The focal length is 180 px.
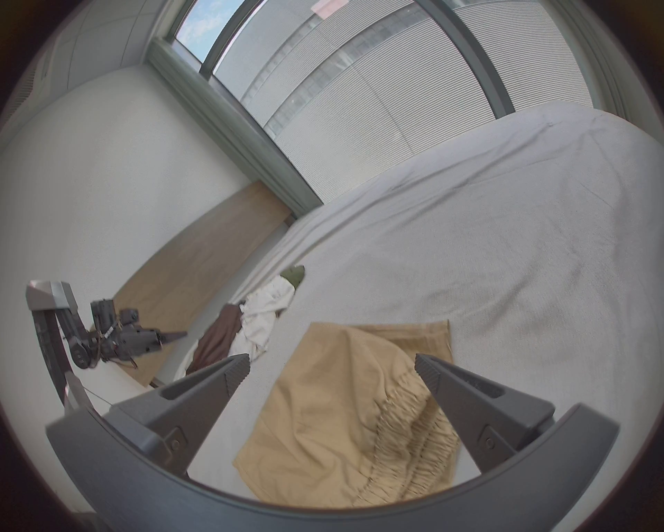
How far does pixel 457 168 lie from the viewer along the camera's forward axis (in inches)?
15.73

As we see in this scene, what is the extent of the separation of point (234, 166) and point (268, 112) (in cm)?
50.1

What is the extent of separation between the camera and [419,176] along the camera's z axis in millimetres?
520

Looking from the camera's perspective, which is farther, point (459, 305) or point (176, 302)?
point (176, 302)

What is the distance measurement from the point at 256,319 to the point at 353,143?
1.129 m

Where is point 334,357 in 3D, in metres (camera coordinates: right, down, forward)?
(0.004, 0.100, 0.187)

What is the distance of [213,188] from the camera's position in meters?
1.079

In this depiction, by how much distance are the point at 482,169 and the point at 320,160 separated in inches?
42.39

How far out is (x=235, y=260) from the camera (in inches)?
40.07

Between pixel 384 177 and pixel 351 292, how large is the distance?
72.8cm

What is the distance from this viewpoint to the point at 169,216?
2.702 feet

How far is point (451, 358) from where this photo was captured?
0.137 meters

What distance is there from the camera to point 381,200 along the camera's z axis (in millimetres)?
569

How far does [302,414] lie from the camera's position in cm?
15.6

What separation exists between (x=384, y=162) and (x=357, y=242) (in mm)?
858

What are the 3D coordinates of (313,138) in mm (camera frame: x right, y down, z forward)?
(-121, -869, 1061)

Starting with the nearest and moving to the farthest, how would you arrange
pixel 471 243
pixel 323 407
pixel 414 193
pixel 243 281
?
pixel 323 407 < pixel 471 243 < pixel 414 193 < pixel 243 281

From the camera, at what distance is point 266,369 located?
12.46 inches

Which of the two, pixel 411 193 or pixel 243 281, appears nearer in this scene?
pixel 411 193

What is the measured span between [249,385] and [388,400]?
0.321m

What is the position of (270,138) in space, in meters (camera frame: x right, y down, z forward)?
(-0.454, -0.972, 1.145)

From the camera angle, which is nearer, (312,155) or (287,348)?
(287,348)

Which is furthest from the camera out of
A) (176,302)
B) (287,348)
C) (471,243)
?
(176,302)
